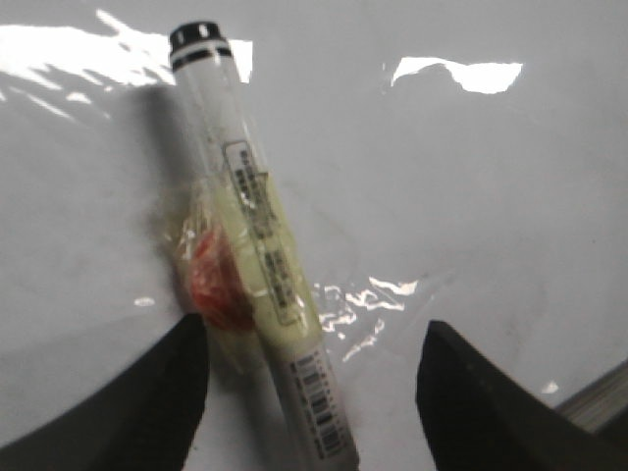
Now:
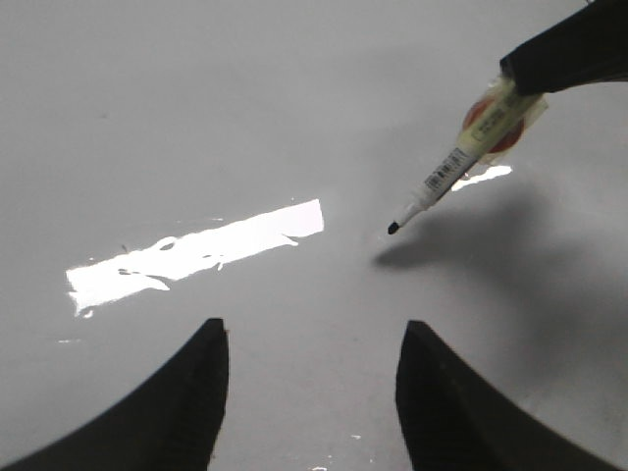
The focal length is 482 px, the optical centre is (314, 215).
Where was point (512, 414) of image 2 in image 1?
on the gripper
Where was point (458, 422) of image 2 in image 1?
on the gripper
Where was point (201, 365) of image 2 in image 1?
on the gripper
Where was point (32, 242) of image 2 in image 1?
out of view
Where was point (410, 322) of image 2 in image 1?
on the gripper
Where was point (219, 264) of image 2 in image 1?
out of view
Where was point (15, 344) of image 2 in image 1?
out of view
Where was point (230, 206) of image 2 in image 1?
out of view
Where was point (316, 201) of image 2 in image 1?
out of view
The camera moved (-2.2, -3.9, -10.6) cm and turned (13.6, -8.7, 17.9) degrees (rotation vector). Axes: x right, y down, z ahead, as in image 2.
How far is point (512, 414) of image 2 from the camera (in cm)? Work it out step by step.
Same point in image 1: it moves with the camera, so can't triangulate
Depth ≈ 7.6 cm
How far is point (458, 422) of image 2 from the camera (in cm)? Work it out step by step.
Same point in image 1: it moves with the camera, so can't triangulate
Depth ≈ 7.7 cm
